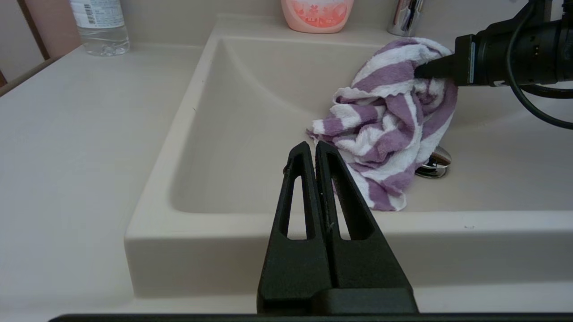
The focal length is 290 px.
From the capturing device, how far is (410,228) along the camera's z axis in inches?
5.59

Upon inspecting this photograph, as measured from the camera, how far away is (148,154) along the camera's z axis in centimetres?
27.4

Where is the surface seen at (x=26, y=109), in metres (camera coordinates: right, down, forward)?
(-0.286, -0.062, 0.316)

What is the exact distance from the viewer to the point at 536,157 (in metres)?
0.407

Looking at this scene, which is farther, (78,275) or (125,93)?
(125,93)

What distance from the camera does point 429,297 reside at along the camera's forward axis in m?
0.170

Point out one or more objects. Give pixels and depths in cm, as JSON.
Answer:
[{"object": "towel", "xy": [394, 120], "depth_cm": 32.5}]

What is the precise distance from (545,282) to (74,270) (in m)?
0.297

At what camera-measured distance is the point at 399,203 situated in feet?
1.049

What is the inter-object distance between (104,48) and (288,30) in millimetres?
277

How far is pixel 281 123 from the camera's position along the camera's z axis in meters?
0.407

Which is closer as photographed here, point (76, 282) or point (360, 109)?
point (76, 282)

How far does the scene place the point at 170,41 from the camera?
0.493 m

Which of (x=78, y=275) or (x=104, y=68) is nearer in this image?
(x=78, y=275)

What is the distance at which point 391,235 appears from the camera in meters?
0.142

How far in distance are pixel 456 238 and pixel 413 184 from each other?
0.236 m

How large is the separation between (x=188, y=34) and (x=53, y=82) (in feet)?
0.704

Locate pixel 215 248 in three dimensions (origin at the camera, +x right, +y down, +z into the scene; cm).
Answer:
(-3.4, 4.0, 13.8)
